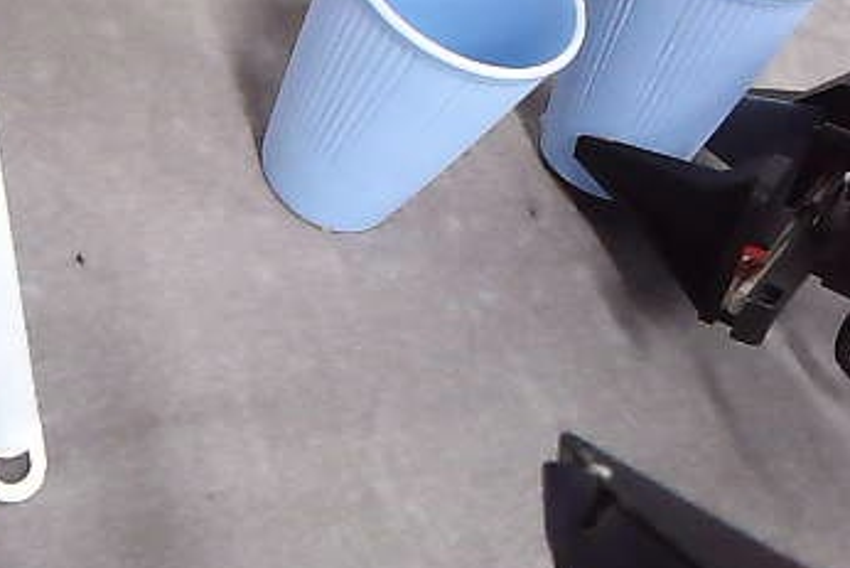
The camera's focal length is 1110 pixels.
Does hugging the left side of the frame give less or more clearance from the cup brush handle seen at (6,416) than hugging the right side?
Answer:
less
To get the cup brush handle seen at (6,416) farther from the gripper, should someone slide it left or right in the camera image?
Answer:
left
